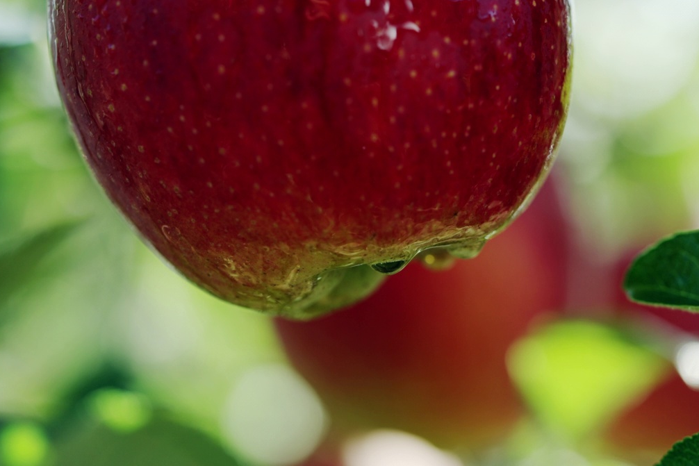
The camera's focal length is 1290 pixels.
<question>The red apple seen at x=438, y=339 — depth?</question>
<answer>It's roughly 31.2cm from the lens.</answer>
